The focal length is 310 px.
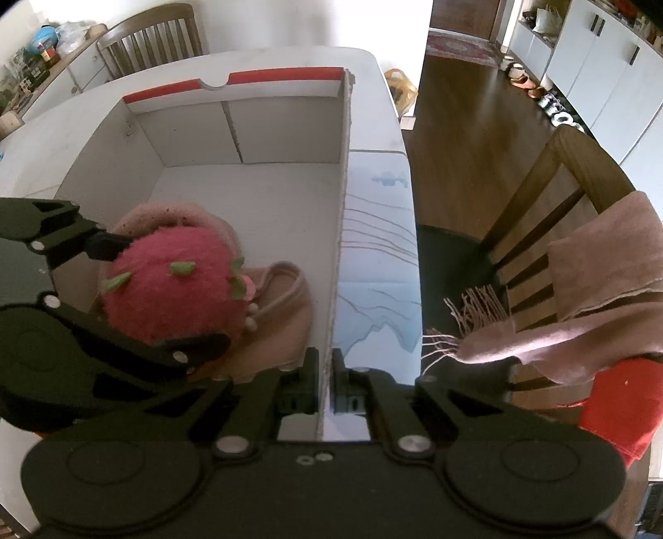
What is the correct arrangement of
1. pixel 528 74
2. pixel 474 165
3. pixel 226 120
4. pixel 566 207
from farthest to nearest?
pixel 528 74 > pixel 474 165 > pixel 566 207 > pixel 226 120

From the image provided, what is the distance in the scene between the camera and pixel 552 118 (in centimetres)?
139.9

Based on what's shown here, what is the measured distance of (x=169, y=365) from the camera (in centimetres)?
11.4

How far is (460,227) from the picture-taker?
3.633 ft

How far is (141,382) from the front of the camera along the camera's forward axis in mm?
97

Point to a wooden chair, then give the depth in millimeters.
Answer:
[551, 198], 1179 millimeters

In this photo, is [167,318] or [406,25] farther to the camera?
[406,25]

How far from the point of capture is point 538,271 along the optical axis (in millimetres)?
474

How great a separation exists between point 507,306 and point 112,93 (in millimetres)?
892

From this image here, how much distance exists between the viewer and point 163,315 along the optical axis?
0.481ft

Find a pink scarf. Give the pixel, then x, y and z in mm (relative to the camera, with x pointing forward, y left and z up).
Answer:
(580, 307), at (324, -360, -31)

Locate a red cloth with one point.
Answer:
(622, 406)

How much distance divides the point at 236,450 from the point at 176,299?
0.118m

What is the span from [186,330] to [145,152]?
22.4 centimetres

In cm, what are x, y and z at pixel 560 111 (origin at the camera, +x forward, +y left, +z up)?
(134.3, -155.4, 114.1)

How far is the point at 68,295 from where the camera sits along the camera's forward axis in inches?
7.26

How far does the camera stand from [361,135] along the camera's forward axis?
309 millimetres

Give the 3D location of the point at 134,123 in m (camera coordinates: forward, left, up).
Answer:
(0.228, 0.184, 0.156)

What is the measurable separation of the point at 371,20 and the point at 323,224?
110.0 cm

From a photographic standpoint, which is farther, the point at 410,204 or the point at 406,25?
the point at 406,25
